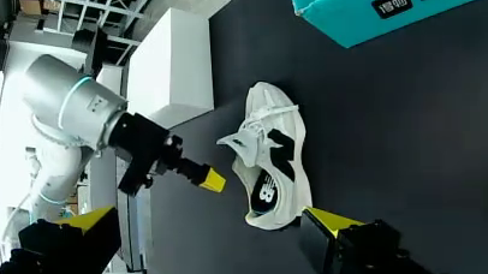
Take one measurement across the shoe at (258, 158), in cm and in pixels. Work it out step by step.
Real size ≈ 13.6 cm
Endpoints: (233, 168), (302, 143)
Size in pixels = √((302 − 233)² + (168 − 143)²) = 73 px
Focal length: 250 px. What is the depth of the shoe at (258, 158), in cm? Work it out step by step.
Depth = focal length × real size / size in pixels = 250 × 13.6 / 73 = 46.6 cm
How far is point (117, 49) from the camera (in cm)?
393.8
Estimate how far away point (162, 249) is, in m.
0.900
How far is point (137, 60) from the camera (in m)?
0.895
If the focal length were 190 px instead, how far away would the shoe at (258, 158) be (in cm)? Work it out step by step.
Depth = focal length × real size / size in pixels = 190 × 13.6 / 73 = 35.4 cm
